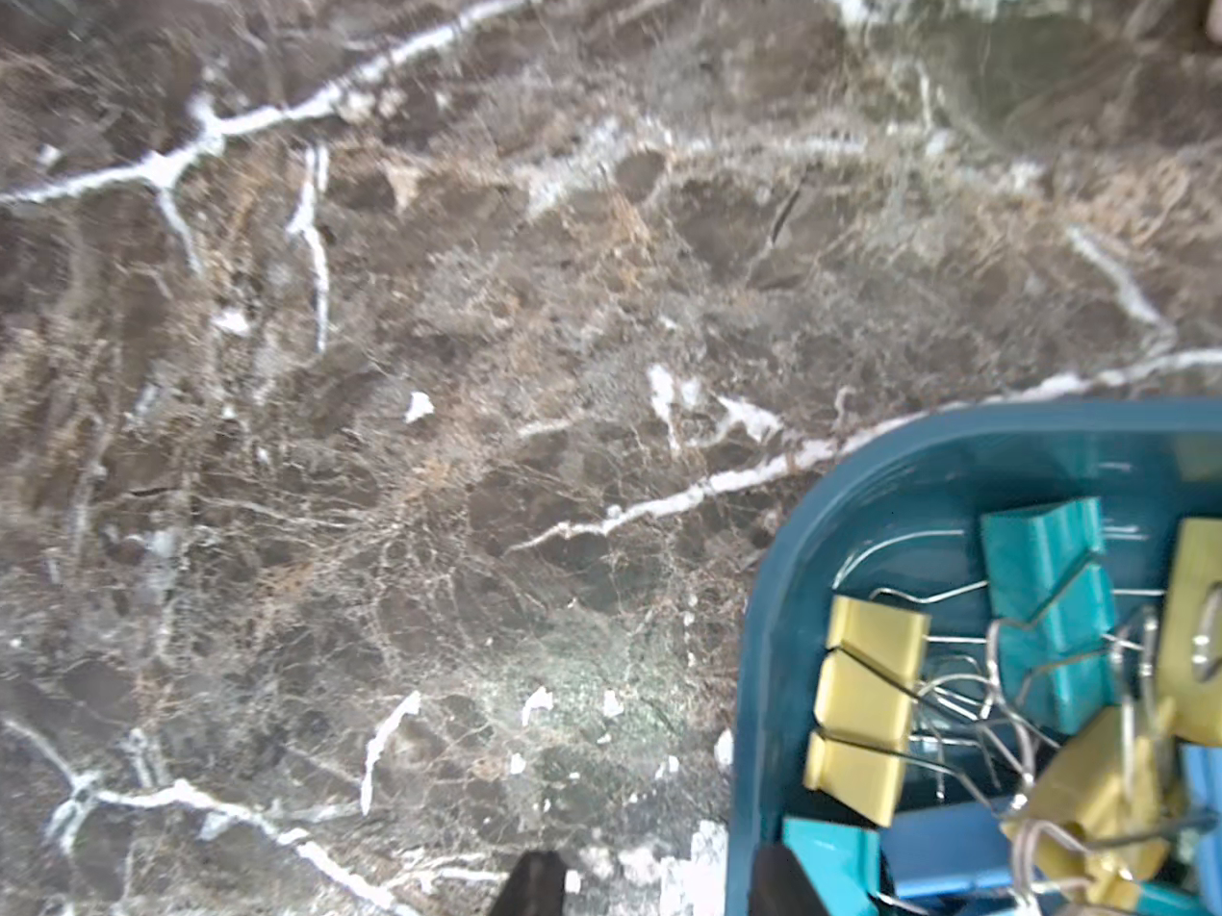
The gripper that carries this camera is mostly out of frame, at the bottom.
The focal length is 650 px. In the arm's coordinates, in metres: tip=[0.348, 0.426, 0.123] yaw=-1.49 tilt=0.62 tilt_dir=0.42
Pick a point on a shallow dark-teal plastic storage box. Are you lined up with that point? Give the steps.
Shallow dark-teal plastic storage box: at (1131, 424)
Going straight down, the gripper lands at: (726, 744)
Offset right in the picture ≈ 0.081 m
Offset up in the picture ≈ 0.071 m
Picture right, in the arm's axes = (cos(yaw), sin(yaw)) = (cos(-1.49), sin(-1.49)) = (0.081, -0.997)
Picture up, in the arm's axes = (-sin(yaw), cos(yaw)) = (0.997, 0.081)
Move = offset right * picture right + offset up * picture up = 0.081 * (0.081, -0.997) + 0.071 * (0.997, 0.081) = (0.077, -0.075) m
New position = tip + move = (0.348, 0.426) + (0.077, -0.075) = (0.425, 0.351) m
Length of the move = sqrt(0.077^2 + (-0.075)^2) = 0.107 m
Lined up (within 0.02 m)? 0.107 >= 0.02, so no
